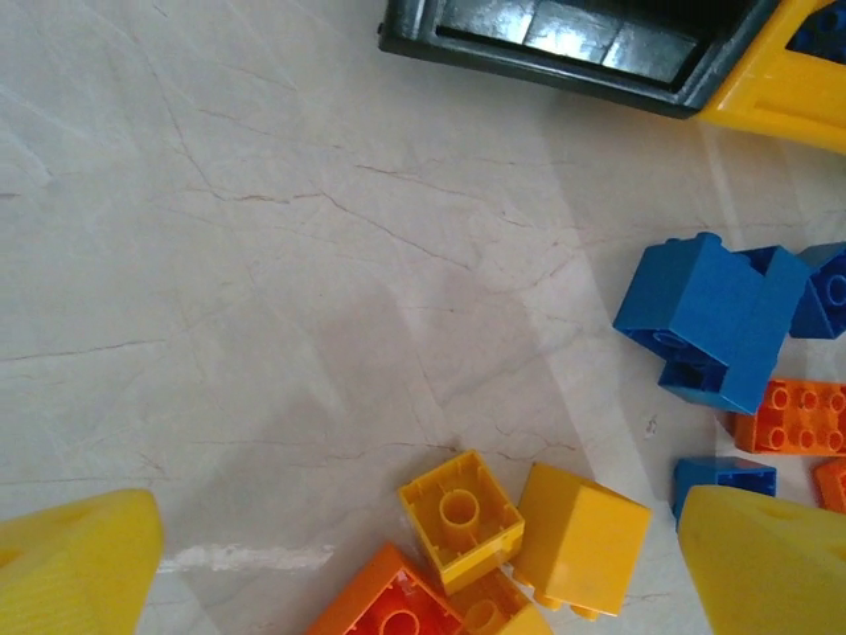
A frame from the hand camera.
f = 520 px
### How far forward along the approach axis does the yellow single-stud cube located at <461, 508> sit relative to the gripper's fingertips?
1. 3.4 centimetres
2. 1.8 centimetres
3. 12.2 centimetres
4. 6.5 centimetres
4. 6.5 centimetres

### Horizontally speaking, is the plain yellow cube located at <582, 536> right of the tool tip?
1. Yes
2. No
1. Yes

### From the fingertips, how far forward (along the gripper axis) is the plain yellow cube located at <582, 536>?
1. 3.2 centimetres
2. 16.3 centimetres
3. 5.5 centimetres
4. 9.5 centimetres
3. 5.5 centimetres

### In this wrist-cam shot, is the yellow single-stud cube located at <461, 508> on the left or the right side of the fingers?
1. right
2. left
1. right

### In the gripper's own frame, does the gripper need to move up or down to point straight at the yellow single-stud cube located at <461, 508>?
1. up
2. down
2. down

